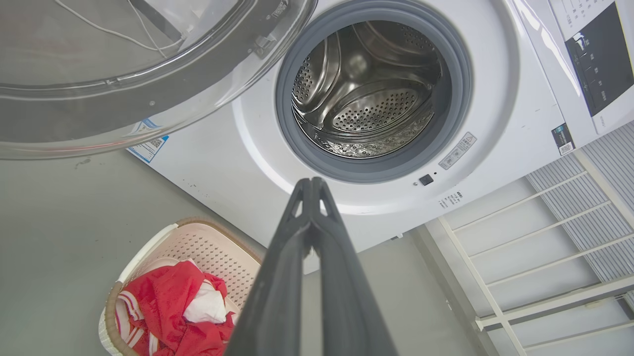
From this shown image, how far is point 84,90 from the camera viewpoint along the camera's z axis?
21.8cm

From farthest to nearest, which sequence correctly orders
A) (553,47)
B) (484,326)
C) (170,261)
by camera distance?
(484,326)
(170,261)
(553,47)

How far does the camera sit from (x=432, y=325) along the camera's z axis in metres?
1.207

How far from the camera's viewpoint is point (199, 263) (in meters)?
0.523

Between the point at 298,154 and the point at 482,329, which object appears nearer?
the point at 298,154

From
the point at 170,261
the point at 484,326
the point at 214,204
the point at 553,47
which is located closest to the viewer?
the point at 553,47

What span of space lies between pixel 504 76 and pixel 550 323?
1.715 m

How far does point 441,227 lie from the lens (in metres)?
1.774

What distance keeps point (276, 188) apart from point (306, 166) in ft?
0.285

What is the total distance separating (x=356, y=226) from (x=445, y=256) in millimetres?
1498

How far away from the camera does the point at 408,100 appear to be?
766 millimetres

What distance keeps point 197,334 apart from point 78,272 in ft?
0.771

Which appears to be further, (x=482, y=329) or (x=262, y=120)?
(x=482, y=329)

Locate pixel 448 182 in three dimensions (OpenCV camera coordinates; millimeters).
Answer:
(278, 24, 508)

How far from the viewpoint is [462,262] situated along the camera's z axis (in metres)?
1.661

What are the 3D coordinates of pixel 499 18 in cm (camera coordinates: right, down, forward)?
(26.6, -22.2, 34.0)

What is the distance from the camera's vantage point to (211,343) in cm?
39.8

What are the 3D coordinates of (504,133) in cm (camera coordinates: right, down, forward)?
(33.4, -6.6, 42.2)

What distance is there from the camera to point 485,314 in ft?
5.037

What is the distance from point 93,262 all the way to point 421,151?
649mm

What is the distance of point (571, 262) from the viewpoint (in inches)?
49.79

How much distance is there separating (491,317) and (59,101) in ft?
6.867
